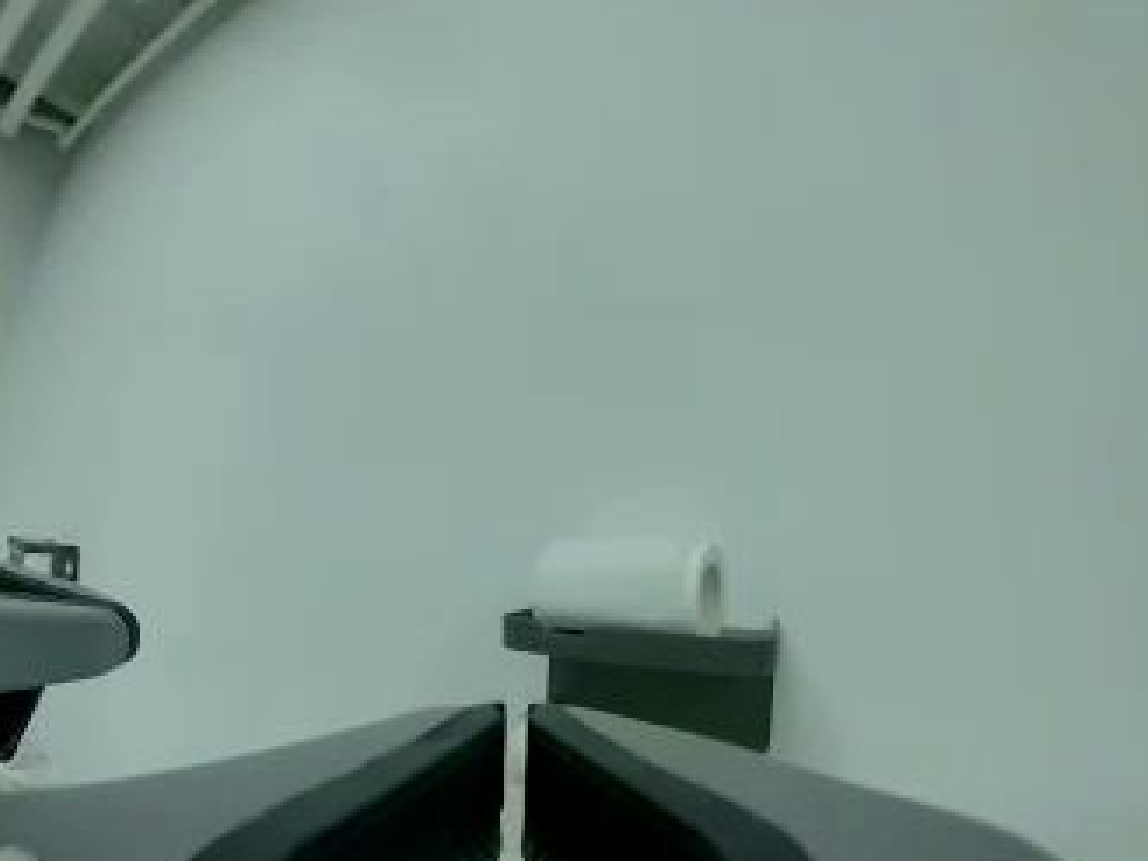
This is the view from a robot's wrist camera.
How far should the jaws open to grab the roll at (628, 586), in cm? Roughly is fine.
5 centimeters
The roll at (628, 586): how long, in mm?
111 millimeters
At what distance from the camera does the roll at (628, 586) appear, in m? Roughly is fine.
0.28 meters
